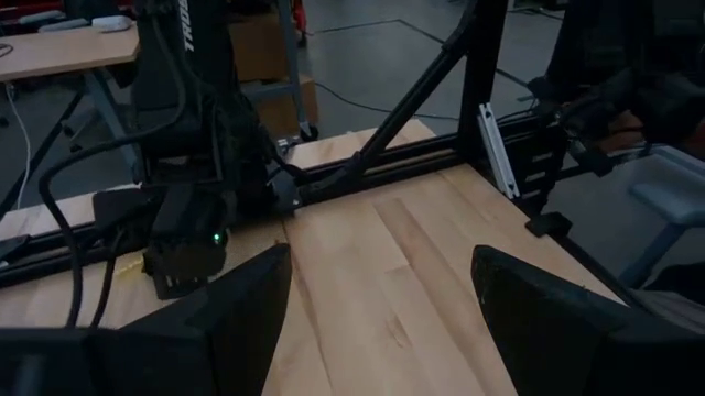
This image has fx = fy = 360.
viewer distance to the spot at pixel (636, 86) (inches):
16.6
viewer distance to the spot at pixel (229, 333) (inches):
2.5
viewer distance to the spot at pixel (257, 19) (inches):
77.7
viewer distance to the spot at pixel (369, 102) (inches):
109.5
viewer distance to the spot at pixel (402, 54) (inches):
144.0
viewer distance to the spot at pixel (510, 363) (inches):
3.4
